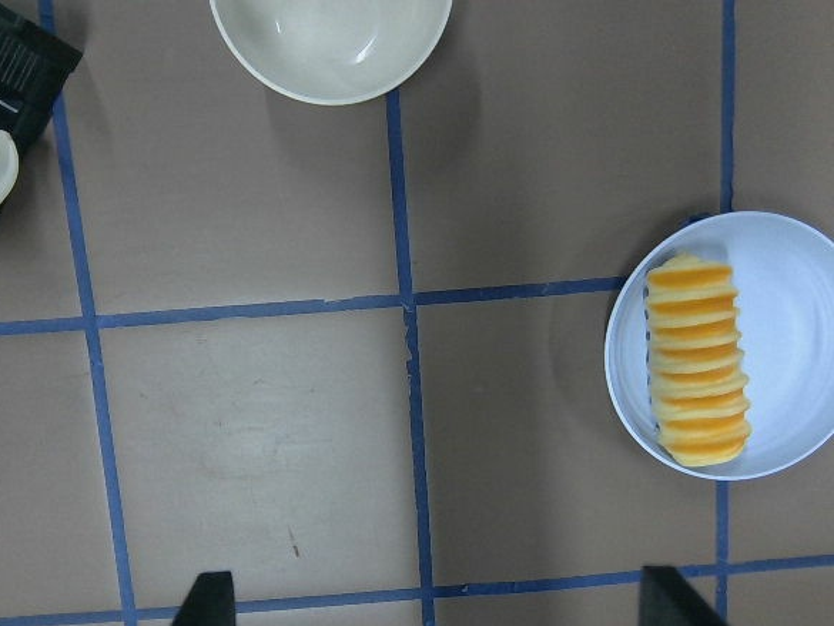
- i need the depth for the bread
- It's 466 millimetres away.
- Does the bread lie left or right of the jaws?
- The bread? right.
